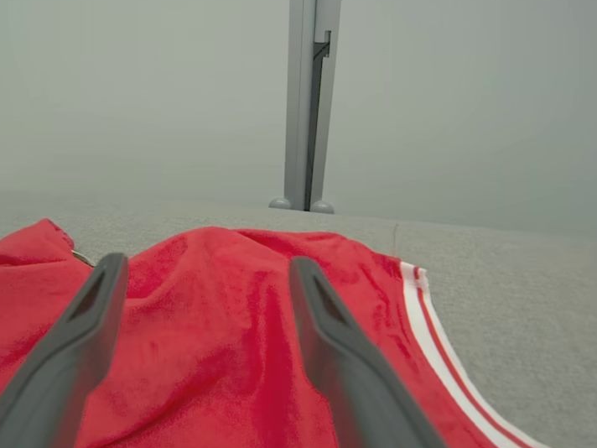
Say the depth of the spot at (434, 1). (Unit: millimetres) About 563mm.
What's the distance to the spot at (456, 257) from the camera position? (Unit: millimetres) Roughly 346mm from the viewpoint.
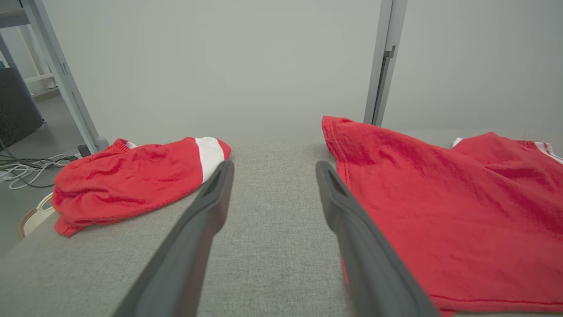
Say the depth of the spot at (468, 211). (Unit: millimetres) About 216mm.
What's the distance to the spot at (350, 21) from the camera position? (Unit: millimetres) Roughly 589mm from the viewpoint.
